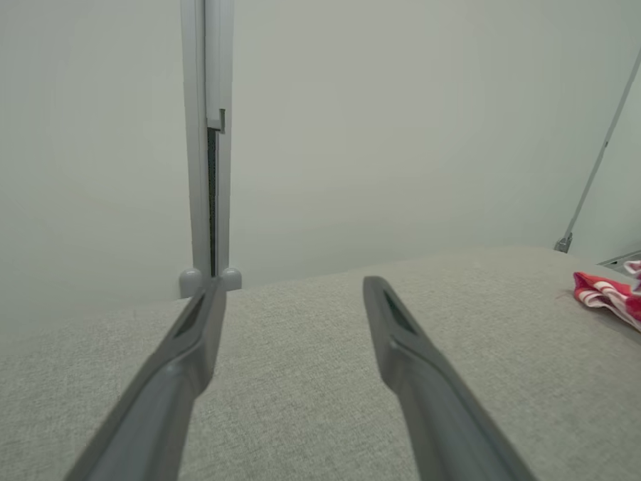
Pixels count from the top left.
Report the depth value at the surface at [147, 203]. 533 millimetres.
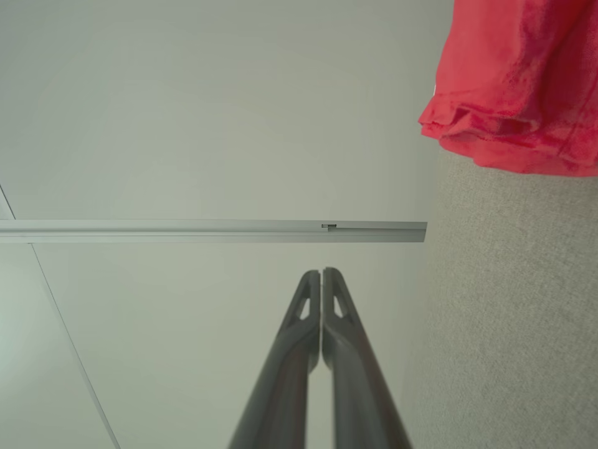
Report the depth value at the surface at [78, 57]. 641 millimetres.
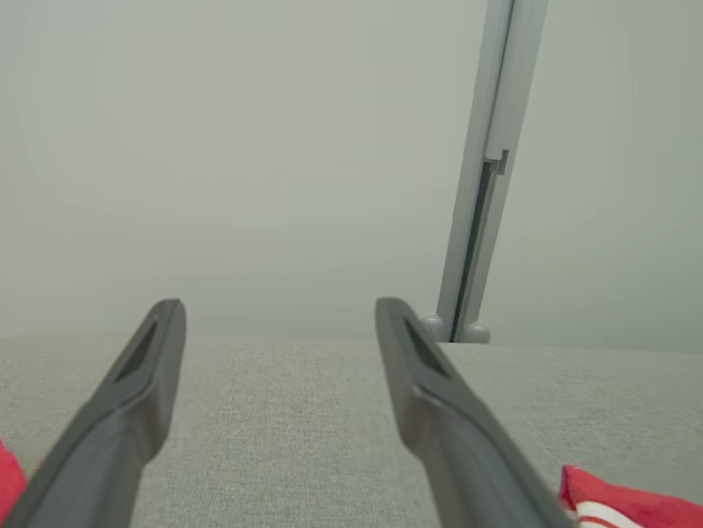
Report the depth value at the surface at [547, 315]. 786 millimetres.
